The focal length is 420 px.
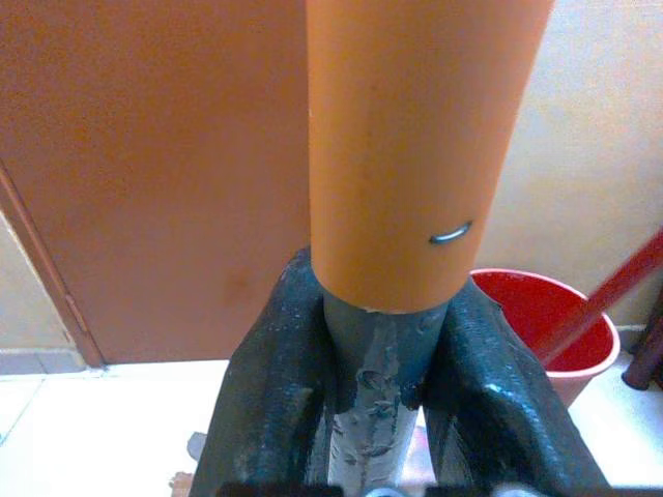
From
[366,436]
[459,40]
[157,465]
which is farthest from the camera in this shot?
[157,465]

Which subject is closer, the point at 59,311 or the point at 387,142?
the point at 387,142

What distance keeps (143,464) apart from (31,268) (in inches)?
17.83

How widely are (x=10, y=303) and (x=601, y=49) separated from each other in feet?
4.01

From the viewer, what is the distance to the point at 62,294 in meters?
0.88

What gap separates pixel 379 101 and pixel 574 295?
879mm

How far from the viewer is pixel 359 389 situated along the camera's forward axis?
0.07 m

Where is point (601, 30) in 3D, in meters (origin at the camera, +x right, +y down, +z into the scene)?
(0.414, -0.346, 0.655)

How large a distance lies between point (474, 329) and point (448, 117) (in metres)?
0.03

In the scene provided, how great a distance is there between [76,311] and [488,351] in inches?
40.65

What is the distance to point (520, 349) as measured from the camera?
6.5 centimetres

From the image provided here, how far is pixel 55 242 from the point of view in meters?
0.82

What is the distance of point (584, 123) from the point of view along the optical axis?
73.8cm

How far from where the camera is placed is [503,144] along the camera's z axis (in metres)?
0.06

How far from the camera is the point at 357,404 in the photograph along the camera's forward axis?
0.251 ft

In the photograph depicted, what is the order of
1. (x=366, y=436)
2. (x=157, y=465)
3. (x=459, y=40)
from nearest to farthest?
(x=459, y=40)
(x=366, y=436)
(x=157, y=465)

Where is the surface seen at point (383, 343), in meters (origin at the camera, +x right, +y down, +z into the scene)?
(0.007, 0.014, 0.065)

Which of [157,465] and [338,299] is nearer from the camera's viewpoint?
[338,299]

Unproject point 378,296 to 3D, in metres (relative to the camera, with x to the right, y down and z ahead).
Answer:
(0.006, 0.006, 0.059)

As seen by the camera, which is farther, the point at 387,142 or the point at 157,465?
the point at 157,465

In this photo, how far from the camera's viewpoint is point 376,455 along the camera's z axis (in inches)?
3.56

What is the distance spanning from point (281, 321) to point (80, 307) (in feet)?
3.28

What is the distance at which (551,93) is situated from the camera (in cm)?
70.4
